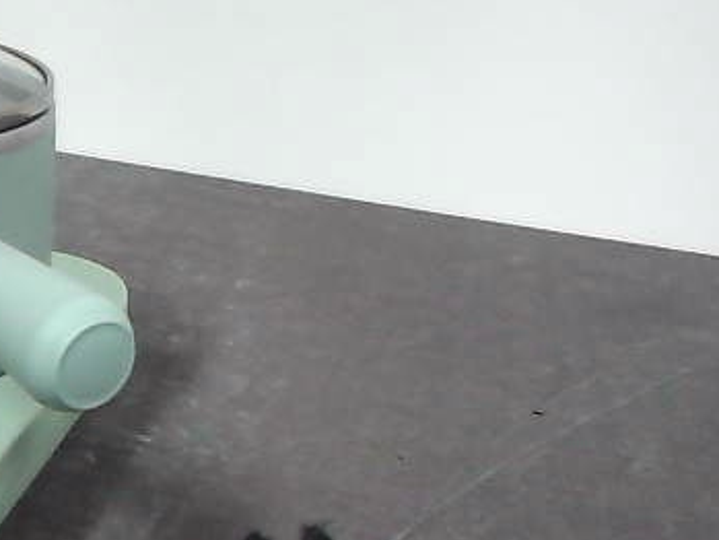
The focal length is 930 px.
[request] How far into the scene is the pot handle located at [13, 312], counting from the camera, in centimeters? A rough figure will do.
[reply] 23 centimeters
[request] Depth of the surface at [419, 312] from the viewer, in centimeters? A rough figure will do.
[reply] 56 centimeters
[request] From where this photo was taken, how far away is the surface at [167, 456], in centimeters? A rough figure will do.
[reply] 38 centimeters
